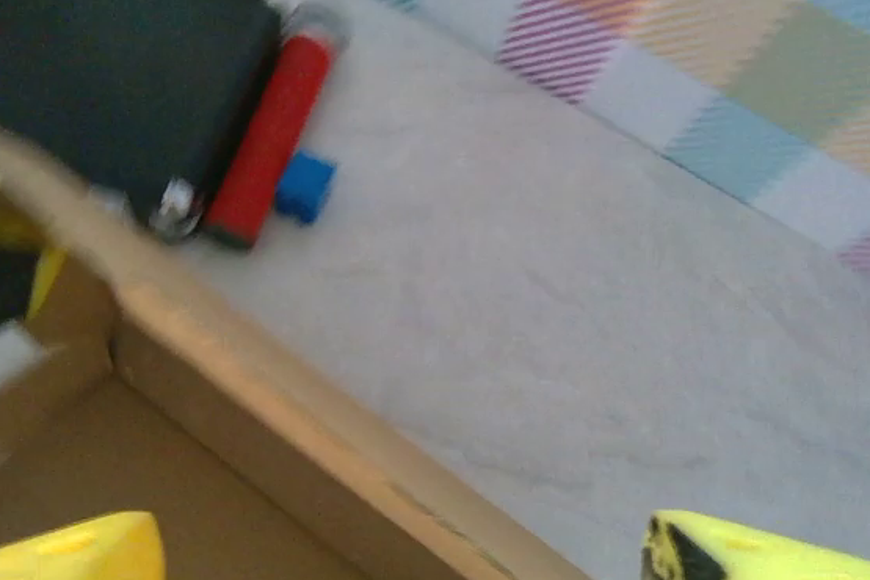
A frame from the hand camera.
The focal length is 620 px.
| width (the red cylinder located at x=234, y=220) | 0.04 meters. |
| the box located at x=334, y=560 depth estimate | 0.36 meters. |
